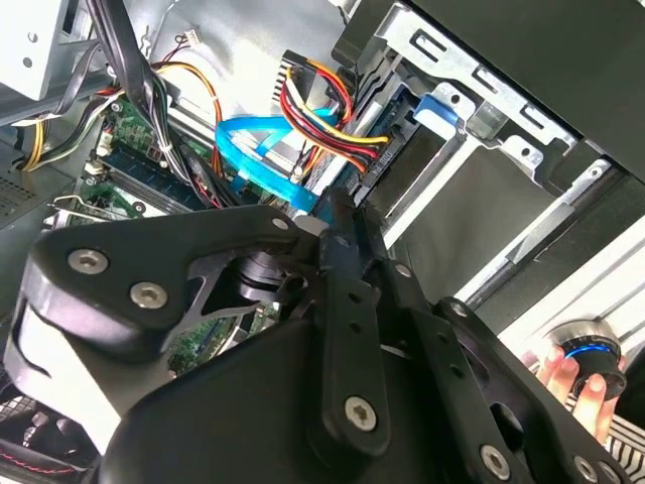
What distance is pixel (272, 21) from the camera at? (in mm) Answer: Approximately 279 millimetres.
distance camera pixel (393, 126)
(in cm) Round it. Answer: Looks like 16 centimetres.
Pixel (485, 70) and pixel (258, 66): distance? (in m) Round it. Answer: Somewhere around 0.20 metres.
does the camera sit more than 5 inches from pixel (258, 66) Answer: yes
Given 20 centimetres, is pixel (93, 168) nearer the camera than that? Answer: no
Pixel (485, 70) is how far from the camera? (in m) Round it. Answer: It's 0.13 metres away.
